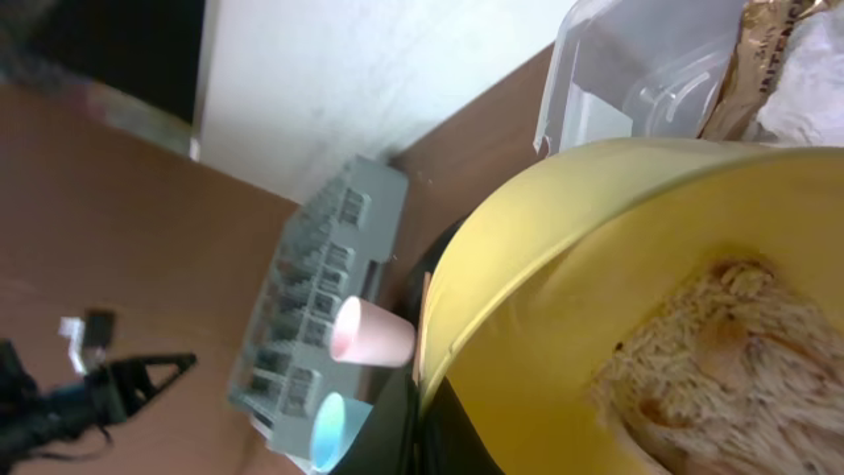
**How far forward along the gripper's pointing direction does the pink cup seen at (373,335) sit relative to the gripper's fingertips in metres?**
0.324 m

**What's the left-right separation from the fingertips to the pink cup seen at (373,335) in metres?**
Left 0.053 m

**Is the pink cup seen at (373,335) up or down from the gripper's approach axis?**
Down

